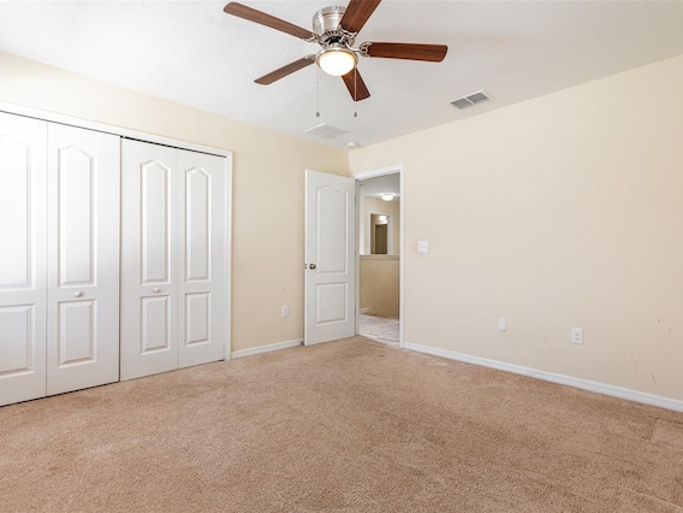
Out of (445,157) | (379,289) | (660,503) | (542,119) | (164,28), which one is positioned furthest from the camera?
(379,289)

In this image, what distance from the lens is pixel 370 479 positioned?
5.55 ft

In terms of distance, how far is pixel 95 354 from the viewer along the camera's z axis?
2934mm

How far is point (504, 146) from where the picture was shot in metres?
3.31

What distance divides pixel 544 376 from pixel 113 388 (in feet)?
11.7

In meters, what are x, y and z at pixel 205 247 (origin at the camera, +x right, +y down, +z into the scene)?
(-1.32, -0.09, 3.53)

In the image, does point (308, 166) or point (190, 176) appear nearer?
point (190, 176)

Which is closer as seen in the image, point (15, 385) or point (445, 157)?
point (15, 385)

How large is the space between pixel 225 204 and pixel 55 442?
7.47ft

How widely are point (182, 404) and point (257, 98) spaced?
255 centimetres

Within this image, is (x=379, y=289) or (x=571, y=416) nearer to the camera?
(x=571, y=416)

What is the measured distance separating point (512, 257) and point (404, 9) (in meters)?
2.24

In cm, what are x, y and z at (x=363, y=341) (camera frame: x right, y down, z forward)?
(28, 106, 445)

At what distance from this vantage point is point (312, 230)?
4.31 meters

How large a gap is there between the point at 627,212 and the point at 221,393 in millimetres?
3373

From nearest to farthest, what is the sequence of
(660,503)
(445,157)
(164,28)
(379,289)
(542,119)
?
(660,503) < (164,28) < (542,119) < (445,157) < (379,289)

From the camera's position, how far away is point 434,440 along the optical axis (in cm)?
204

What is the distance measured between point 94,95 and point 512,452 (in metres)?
3.85

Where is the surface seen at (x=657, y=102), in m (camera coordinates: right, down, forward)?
(2.27, -1.10, 2.49)

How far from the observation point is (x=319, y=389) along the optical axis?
2.85 meters

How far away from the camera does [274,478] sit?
1.71 m

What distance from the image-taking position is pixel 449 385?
291 cm

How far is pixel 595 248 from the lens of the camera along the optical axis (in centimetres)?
276
